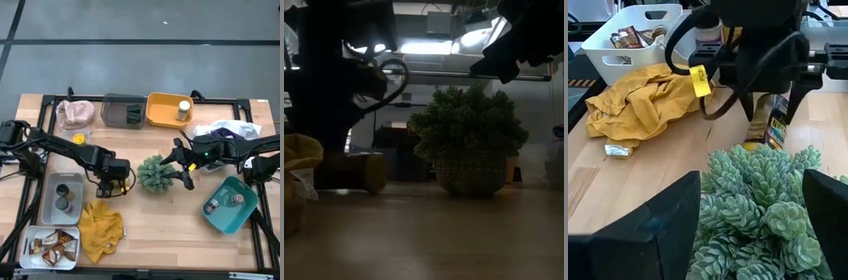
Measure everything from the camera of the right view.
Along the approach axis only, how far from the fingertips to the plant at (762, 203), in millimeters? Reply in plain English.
Looking down the gripper's axis, the fingertips are behind the plant at (762, 203) by 34 mm.

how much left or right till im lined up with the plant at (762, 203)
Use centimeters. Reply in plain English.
The side offset from the fingertips to the plant at (762, 203) works out to 1.1 cm right.

